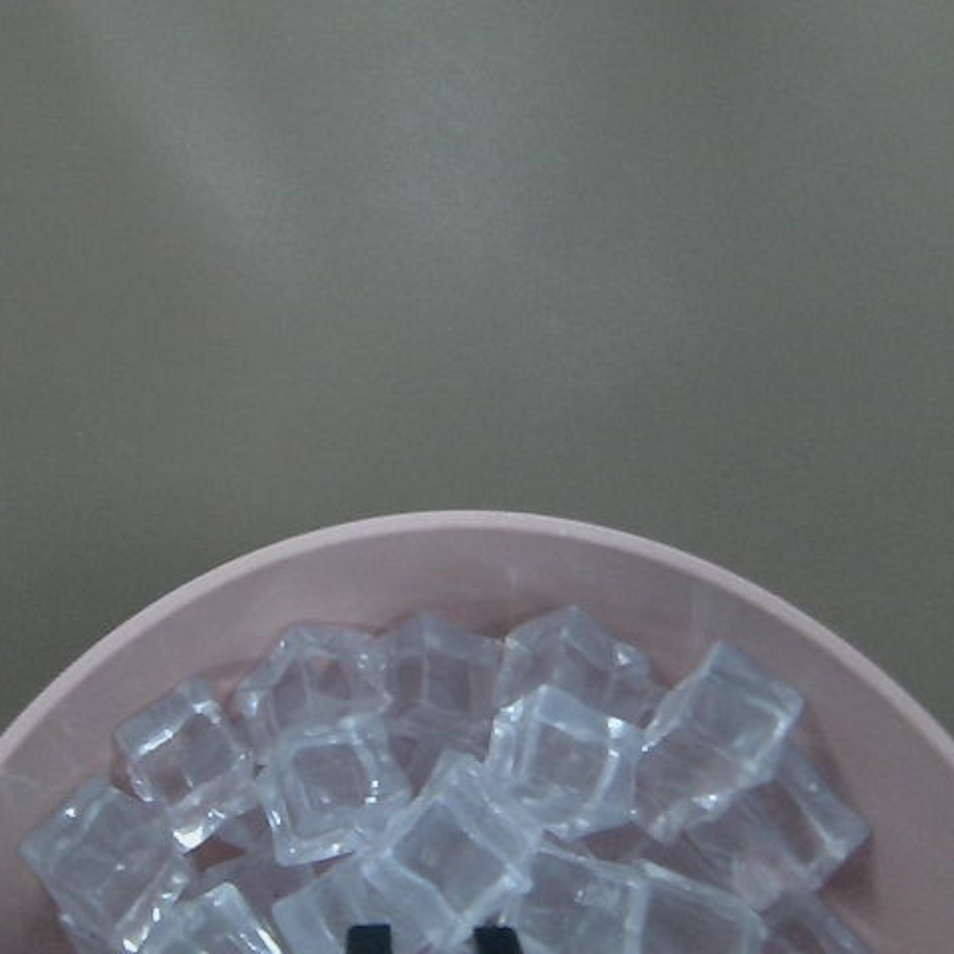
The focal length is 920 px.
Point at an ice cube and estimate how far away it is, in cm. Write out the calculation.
Pixel: (104, 855)
Edges: (58, 812), (159, 917)
Size in pixels = sqrt((159 - 58)^2 + (917 - 812)^2) = 146 px
Actual size: about 2.7 cm
Depth = focal length * actual size / size in pixels = 920 * 2.7 / 146 = 17.0 cm
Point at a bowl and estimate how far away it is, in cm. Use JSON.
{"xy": [921, 893], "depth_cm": 17.4}
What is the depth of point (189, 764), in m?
0.180
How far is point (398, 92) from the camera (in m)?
0.331
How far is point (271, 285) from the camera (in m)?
0.303
